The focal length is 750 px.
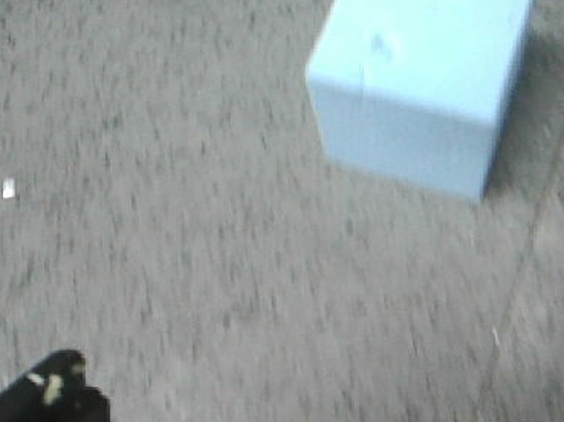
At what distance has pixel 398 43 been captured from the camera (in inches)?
8.98

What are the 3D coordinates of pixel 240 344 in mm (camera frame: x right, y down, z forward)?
(-14, 46, 261)

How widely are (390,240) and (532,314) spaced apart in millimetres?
54

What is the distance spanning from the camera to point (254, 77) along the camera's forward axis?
300mm

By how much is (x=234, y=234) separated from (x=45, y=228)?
7.2 centimetres

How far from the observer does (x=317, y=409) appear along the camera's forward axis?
0.814 ft

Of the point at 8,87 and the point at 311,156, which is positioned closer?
the point at 311,156

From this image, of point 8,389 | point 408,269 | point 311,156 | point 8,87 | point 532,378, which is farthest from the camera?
point 8,87

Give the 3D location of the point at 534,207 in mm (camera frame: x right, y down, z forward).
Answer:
(89, -1, 262)

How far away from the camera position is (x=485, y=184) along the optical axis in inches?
10.29

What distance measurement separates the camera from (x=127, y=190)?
0.951 feet

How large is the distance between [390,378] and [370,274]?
36 mm

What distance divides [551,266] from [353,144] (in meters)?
0.08

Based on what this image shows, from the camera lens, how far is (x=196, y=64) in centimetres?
30.6

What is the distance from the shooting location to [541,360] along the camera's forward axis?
0.794 ft

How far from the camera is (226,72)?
30.3cm

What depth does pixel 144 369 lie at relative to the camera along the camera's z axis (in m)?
0.26

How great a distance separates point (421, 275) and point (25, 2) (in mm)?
209

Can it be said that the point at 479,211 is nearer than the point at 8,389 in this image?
No

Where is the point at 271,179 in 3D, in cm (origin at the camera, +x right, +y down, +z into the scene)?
(-0.4, -1.2, 28.2)

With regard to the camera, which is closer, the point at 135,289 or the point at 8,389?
the point at 8,389

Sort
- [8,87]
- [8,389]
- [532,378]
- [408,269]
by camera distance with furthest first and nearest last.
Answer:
[8,87]
[408,269]
[532,378]
[8,389]

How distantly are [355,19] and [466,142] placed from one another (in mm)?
52
